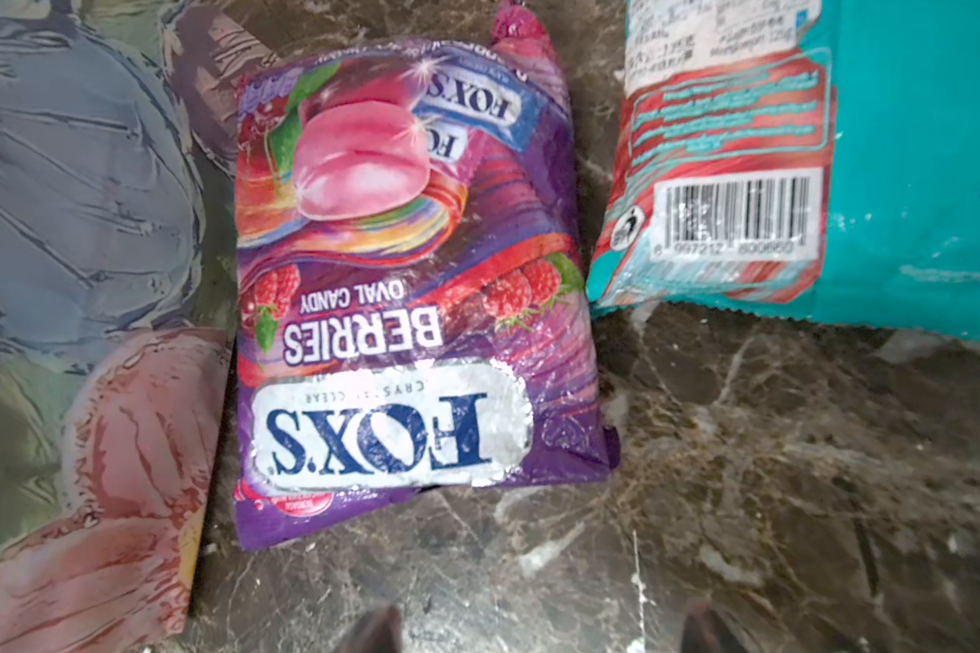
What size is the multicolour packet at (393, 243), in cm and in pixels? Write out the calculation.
Real size ~ 12.0 cm
Edges: (367, 48), (426, 486)
Size in the image = sqrt((426 - 367)**2 + (486 - 48)**2) = 442 px
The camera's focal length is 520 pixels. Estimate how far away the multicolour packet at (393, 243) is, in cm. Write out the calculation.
Distance = focal length * real size / size in the image = 520 * 12.0 / 442 = 14.1 cm
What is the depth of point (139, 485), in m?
0.168
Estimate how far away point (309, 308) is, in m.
0.150
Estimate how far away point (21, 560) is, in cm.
14.0
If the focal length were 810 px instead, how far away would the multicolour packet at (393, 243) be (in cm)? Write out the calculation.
Distance = focal length * real size / size in the image = 810 * 12.0 / 442 = 22.0 cm
